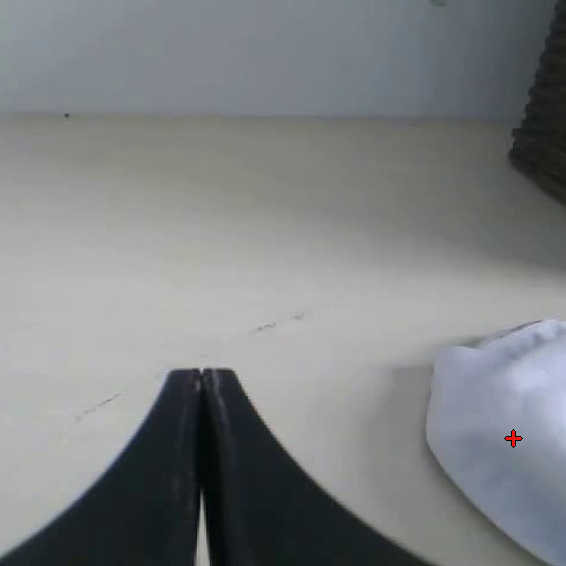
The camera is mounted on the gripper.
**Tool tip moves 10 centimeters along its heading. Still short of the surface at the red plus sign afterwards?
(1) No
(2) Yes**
2

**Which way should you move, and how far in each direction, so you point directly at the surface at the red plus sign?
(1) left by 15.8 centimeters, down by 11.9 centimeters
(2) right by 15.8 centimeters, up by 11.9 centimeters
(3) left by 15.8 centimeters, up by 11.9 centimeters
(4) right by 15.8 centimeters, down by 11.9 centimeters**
4

